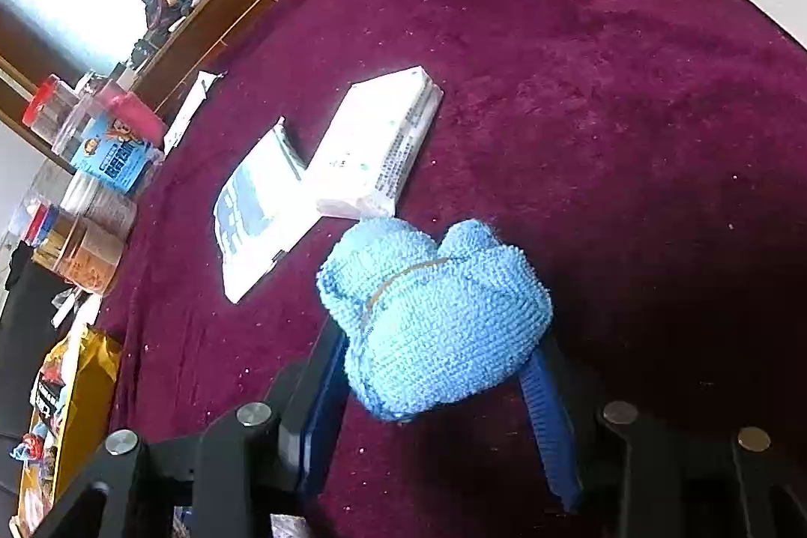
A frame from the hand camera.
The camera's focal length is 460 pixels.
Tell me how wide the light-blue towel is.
around 4.5 centimeters

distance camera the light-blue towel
around 9.6 centimeters

